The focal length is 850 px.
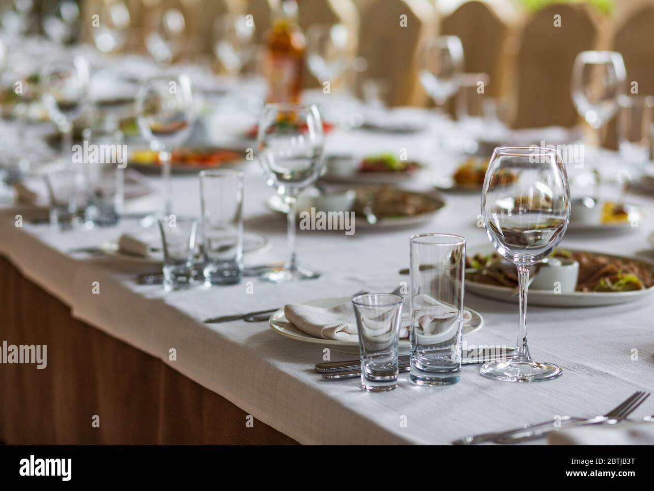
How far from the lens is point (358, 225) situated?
1.49 metres

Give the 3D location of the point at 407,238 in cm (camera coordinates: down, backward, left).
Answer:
(-1, -146, -14)

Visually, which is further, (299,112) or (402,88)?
(402,88)

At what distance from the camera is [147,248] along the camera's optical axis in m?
1.27

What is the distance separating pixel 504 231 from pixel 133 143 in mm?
1718

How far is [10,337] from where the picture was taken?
1.68 meters

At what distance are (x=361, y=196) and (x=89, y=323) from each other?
58cm

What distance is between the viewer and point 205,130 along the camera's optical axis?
8.01ft

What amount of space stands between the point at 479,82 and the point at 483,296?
4.50 ft

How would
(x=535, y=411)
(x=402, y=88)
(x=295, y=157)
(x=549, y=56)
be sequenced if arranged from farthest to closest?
(x=402, y=88) > (x=549, y=56) > (x=295, y=157) > (x=535, y=411)

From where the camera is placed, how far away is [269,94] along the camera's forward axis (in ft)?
9.21

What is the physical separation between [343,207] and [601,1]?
9.42 meters

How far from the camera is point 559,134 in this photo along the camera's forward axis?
2.40 meters

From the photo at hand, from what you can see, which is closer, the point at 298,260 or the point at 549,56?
the point at 298,260

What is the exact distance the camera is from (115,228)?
4.97 feet

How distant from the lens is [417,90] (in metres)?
4.13

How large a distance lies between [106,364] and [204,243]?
0.26m

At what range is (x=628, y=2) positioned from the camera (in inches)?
222

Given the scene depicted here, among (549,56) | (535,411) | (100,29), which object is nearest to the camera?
(535,411)

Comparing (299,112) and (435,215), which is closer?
(299,112)

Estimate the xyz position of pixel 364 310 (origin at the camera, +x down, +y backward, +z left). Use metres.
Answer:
(0.06, -0.80, -0.04)

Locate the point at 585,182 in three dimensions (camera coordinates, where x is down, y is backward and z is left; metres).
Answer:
(-0.14, -1.90, -0.58)

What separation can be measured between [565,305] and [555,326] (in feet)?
0.25
